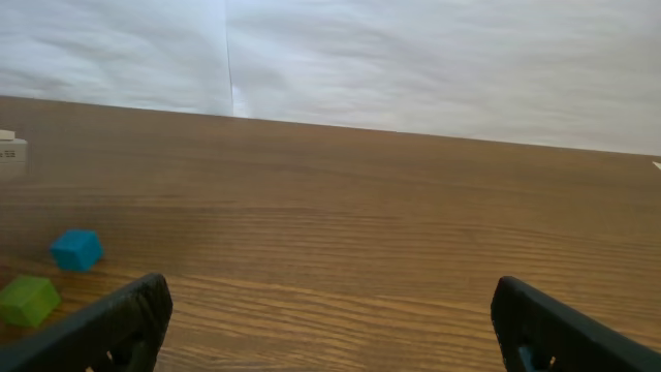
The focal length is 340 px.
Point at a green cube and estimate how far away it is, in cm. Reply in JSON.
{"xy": [28, 298], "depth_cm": 25.5}
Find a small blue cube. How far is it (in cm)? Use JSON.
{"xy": [76, 249], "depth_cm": 30.0}
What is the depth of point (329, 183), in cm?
46.7
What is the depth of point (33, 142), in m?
0.511
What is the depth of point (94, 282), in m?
0.302
